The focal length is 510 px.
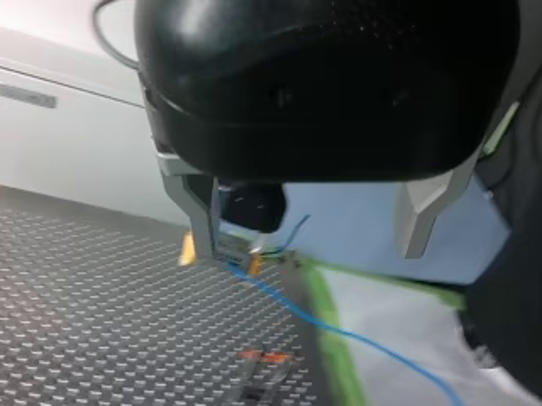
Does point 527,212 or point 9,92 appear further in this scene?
point 9,92

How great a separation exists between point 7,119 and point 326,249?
2.469 ft

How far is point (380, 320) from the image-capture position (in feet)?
2.532

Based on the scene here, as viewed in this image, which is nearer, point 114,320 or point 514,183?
point 114,320

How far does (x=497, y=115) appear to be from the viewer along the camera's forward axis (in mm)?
1247

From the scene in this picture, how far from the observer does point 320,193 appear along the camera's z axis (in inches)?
41.37

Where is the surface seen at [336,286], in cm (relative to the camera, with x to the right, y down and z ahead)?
(10.4, 13.3, 81.4)

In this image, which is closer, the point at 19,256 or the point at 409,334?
the point at 19,256

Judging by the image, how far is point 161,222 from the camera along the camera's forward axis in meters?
0.793

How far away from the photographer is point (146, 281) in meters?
0.646

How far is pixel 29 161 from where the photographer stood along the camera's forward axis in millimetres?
1189

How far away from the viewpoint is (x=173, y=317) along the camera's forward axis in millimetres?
604

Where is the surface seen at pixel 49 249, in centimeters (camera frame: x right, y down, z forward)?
(-27.3, 5.8, 63.6)

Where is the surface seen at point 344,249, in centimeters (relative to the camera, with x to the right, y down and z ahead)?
(13.5, 8.6, 94.1)

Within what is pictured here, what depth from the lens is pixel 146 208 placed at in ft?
4.275

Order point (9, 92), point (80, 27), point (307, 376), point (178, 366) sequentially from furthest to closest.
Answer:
point (80, 27)
point (9, 92)
point (307, 376)
point (178, 366)

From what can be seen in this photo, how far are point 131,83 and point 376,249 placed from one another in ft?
2.311

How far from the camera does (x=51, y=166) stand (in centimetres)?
120.5

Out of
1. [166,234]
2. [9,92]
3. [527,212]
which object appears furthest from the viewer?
[9,92]

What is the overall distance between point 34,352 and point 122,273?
0.560ft

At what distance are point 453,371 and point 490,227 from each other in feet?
1.471

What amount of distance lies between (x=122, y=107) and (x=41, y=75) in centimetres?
17.5

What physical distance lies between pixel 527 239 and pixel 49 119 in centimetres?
98.9
